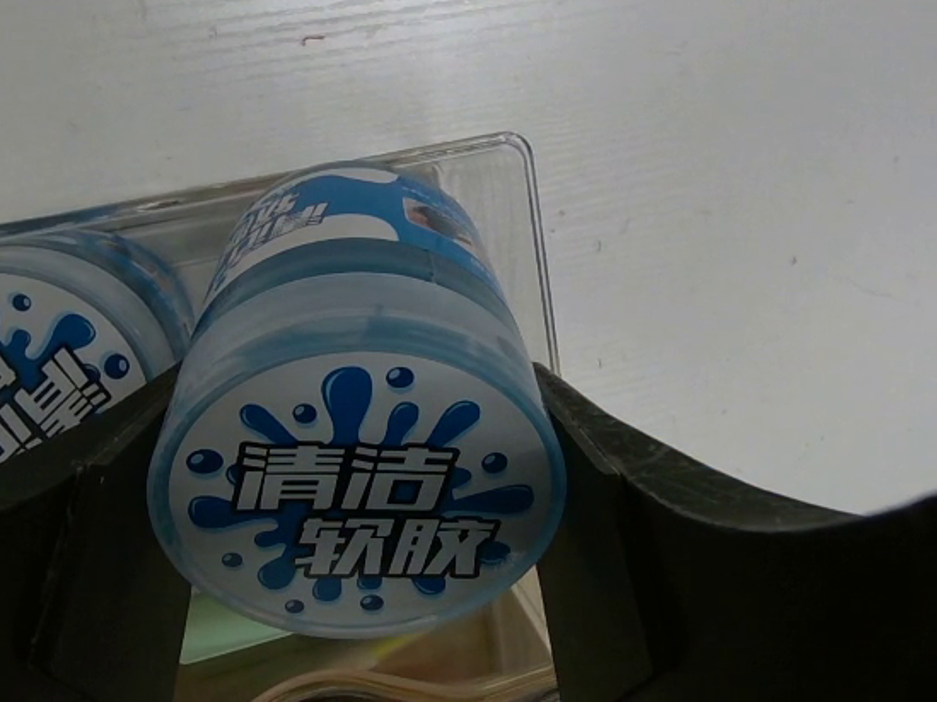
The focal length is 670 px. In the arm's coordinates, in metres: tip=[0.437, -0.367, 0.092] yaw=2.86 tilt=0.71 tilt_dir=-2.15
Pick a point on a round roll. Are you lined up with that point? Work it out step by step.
Round roll: pixel (354, 497)
Where the gripper would land if lowered straight down: (369, 374)
Offset right in the image ~ -0.013 m
Offset up in the image ~ -0.001 m
Image right, in the arm's axes = (cos(yaw), sin(yaw)) = (cos(2.86), sin(2.86)) = (-0.961, 0.278)
Image up, in the arm's axes = (-sin(yaw), cos(yaw)) = (-0.278, -0.961)
Move = offset right * image right + offset up * image up = -0.013 * (-0.961, 0.278) + (-0.001) * (-0.278, -0.961) = (0.013, -0.003) m
Goal = tip + move = (0.437, -0.367) + (0.013, -0.003) = (0.450, -0.370) m
Distance to move = sqrt(0.013**2 + (-0.003)**2) = 0.013 m
Lined up (within 0.02 m)? 0.013 < 0.02, so yes
